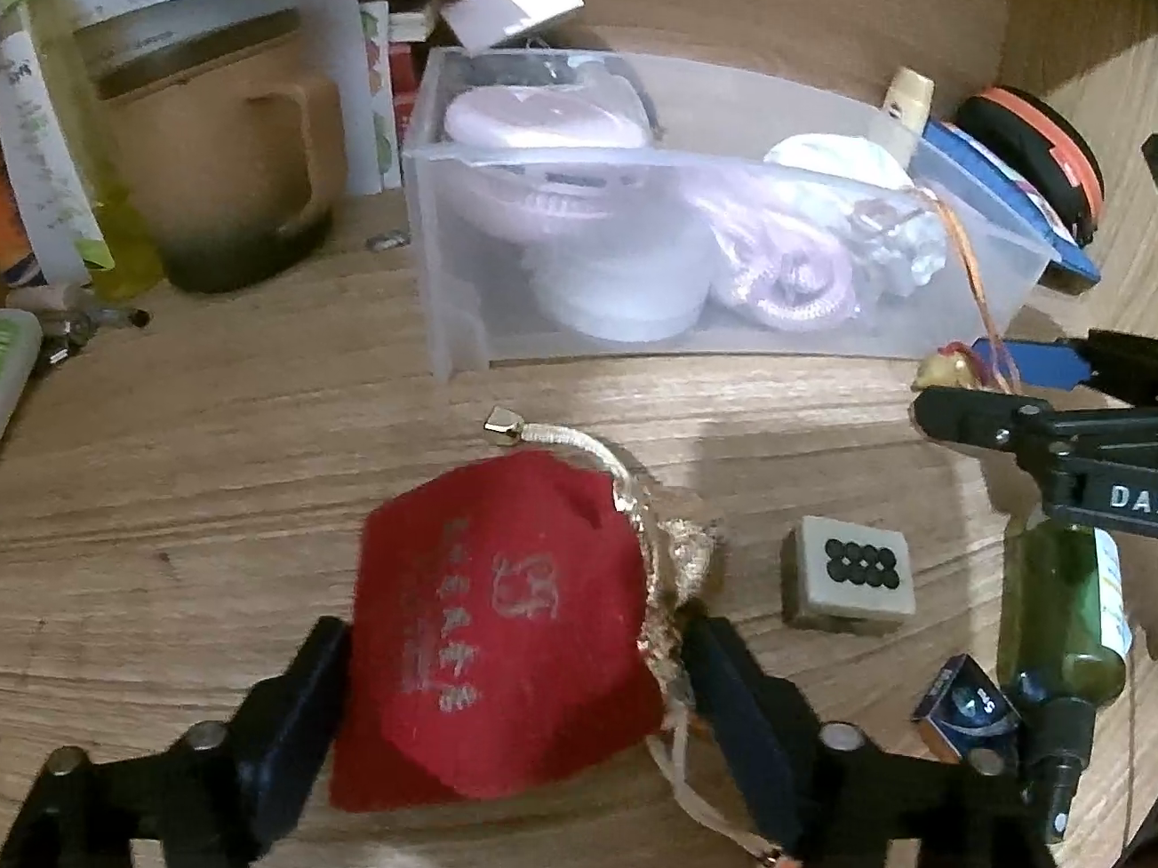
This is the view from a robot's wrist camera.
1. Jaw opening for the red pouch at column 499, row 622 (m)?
I'd put it at 0.059 metres.
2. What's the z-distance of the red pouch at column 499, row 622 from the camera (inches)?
The camera is 3.7 inches from the red pouch at column 499, row 622.
